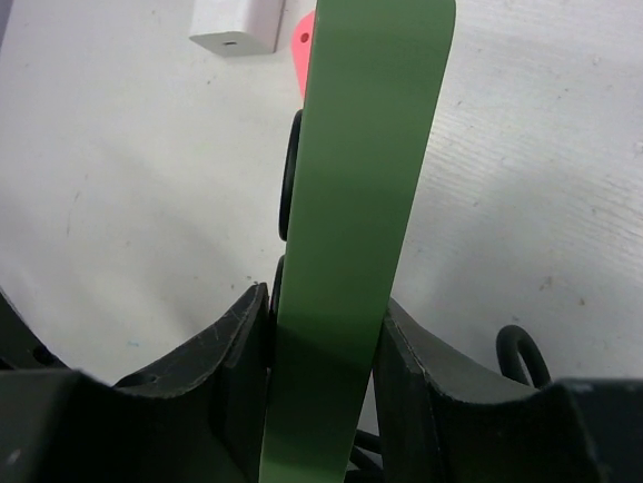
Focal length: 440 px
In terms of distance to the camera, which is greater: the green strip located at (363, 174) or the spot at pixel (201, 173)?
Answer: the spot at pixel (201, 173)
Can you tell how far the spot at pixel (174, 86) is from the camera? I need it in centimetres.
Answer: 33.4 centimetres
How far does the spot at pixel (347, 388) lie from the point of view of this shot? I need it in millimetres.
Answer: 120 millimetres
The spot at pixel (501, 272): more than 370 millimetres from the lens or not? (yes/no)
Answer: no
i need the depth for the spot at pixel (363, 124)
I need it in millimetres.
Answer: 94 millimetres
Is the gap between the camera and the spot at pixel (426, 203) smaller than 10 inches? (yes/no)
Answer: yes
